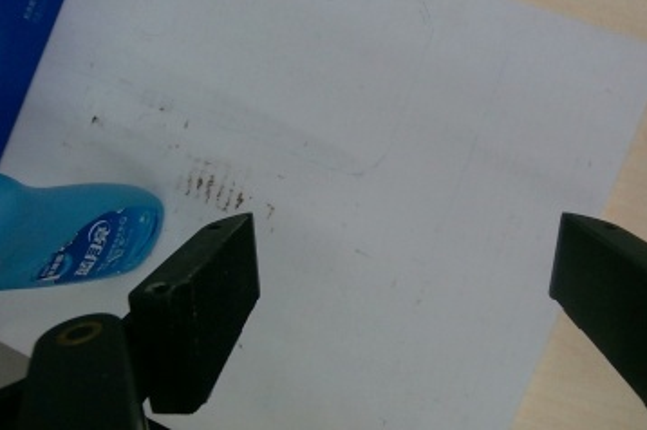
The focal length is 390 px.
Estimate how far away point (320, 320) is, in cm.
37.0
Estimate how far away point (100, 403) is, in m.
0.049
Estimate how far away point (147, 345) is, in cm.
6.8
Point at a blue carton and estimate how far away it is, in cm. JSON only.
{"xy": [20, 17], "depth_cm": 38.0}
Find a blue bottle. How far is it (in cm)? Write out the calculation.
Pixel: (69, 233)
Endpoints: (74, 186), (74, 280)
Size in pixels = 280 − 186 = 94 px
Actual size ≈ 7.6 cm
Distance = focal length × actual size ÷ size in pixels = 390 × 7.6 ÷ 94 = 31.5 cm
